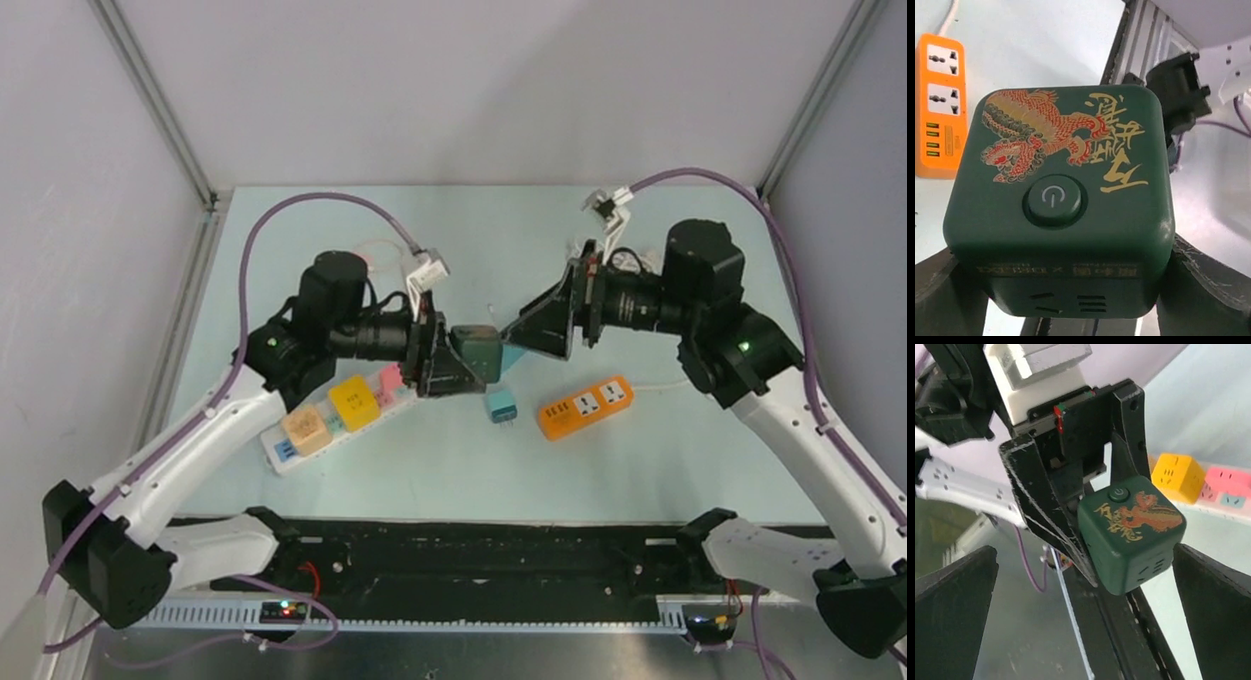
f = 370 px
1. Give me the direct distance from the point at [1053, 15] to the green cube adapter at [1059, 199]. Reply in plain English.
Best guess: 54.7 centimeters.
2. Estimate how far from the lens the point at [1210, 52] is. Reply in plain English.
Roughly 45.4 centimeters from the viewpoint.
3. In this picture, how far from the camera is the green cube adapter at [1059, 199]? Reply in plain English.
Around 8.8 centimeters.
4. What is the distance between the camera and the point at [1053, 163]? Reply in plain English.
9.7 centimeters, roughly.
5. Find the distance between the point at [1053, 15] and the camera. Reply in plain English.
It's 57.7 centimeters away.
6. What's the depth of the point at [925, 143] in this frame? Reply in plain English.
The camera is 36.9 centimeters from the point at [925, 143].
7. Is it the case that the point at [941, 1] is closer to the camera than the point at [1183, 246]?
no
